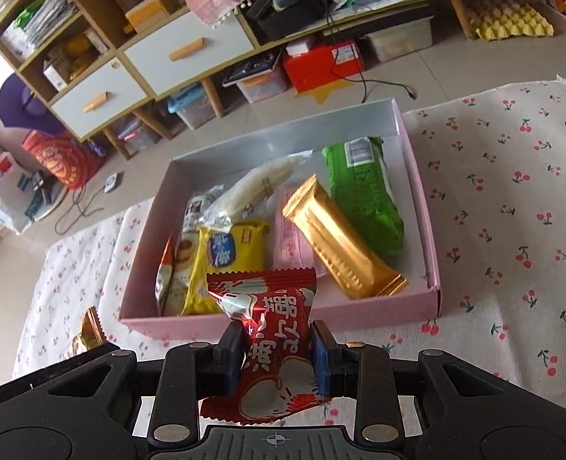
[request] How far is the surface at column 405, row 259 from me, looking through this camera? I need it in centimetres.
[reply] It's roughly 24.8 centimetres from the lens.
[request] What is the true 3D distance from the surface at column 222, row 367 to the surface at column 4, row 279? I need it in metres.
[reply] I get 1.884 metres.
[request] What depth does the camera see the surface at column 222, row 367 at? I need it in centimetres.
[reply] It's 9.3 centimetres away.
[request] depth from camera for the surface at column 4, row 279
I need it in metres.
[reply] 1.365 metres or so.
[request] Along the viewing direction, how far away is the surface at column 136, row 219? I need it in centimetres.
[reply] About 42.1 centimetres.
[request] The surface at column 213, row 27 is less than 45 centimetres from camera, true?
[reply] Nope
